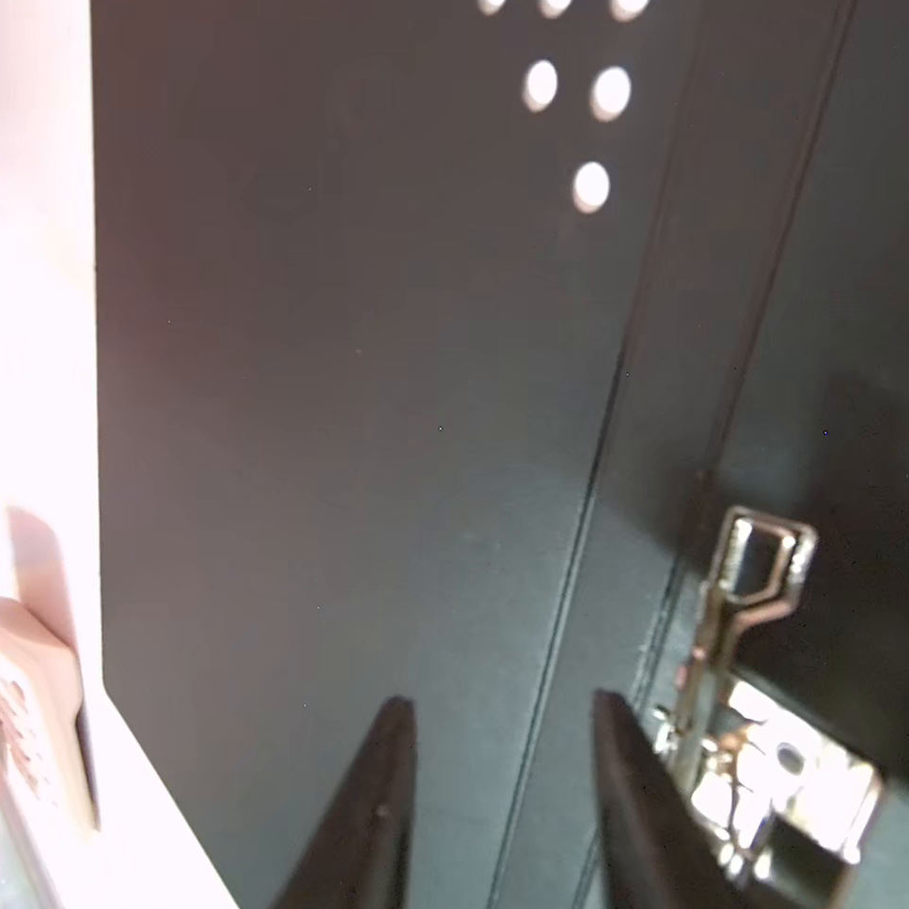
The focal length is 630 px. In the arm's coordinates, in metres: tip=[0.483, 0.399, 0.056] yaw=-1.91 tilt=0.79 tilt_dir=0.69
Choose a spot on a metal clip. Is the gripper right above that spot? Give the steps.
Metal clip: at (782, 797)
Going straight down, the gripper lands at: (606, 642)
Offset right in the image ≈ 0.033 m
Offset up in the image ≈ -0.012 m
Image right, in the arm's axes = (cos(yaw), sin(yaw)) = (cos(-1.91), sin(-1.91)) = (-0.333, -0.943)
Image up, in the arm's axes = (-sin(yaw), cos(yaw)) = (0.943, -0.333)
Move = offset right × image right + offset up × image up = 0.033 × (-0.333, -0.943) + (-0.012) × (0.943, -0.333) = (-0.022, -0.027) m
Goal = tip + move = (0.483, 0.399) + (-0.022, -0.027) = (0.461, 0.372) m
Distance to move = √((-0.022)² + (-0.027)²) = 0.035 m
Lined up (within 0.02 m)? 0.035 ≥ 0.02, so no
